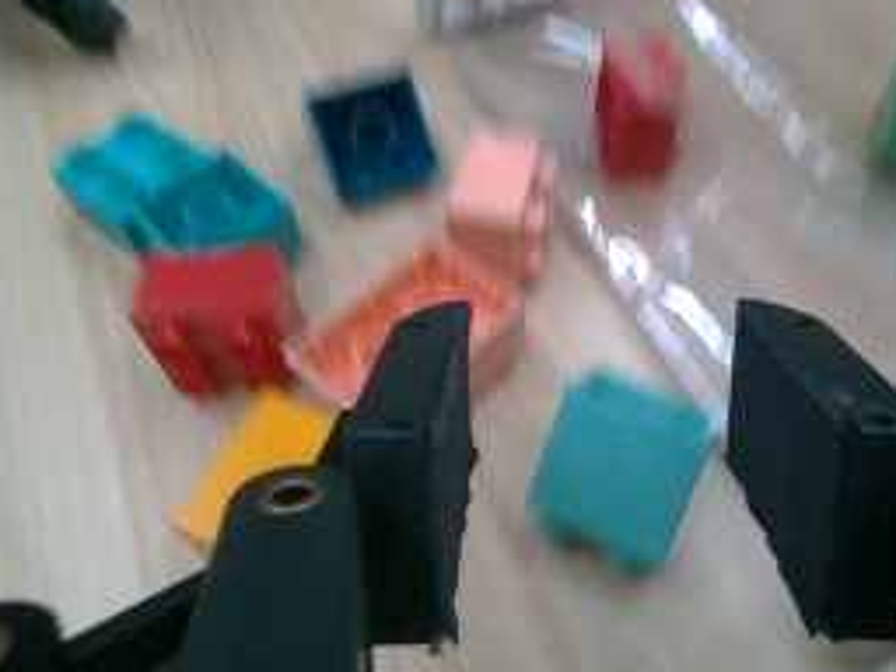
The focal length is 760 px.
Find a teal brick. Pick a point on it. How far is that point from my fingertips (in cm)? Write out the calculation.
Where the fingertips would meet: pixel (598, 353), depth ~ 11.2 cm
Teal brick: pixel (617, 467), depth ~ 15.7 cm
Forward = object depth - fingertip depth = 15.7 - 11.2 = 4.5 cm
Right of the fingertips ~ 0.8 cm
Down from the fingertips ~ 2.6 cm
Total distance = sqrt(forward**2 + right**2 + down**2) = sqrt(4.5**2 + 0.8**2 + 2.6**2) = 5.3 cm
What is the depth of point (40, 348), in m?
0.198
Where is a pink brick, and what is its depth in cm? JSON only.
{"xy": [498, 201], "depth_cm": 19.1}
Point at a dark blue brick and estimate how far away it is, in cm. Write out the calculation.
Position in the image: (376, 134)
Edge pixels: (357, 85), (391, 192)
Size in pixels = sqrt((391 - 357)**2 + (192 - 85)**2) = 112 px
Actual size ~ 3.2 cm
Distance from the camera = focal length * actual size / size in pixels = 760 * 3.2 / 112 = 21.7 cm
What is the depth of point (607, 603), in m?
0.165
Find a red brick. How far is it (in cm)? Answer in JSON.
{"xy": [215, 313], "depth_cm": 16.8}
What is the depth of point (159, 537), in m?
0.170
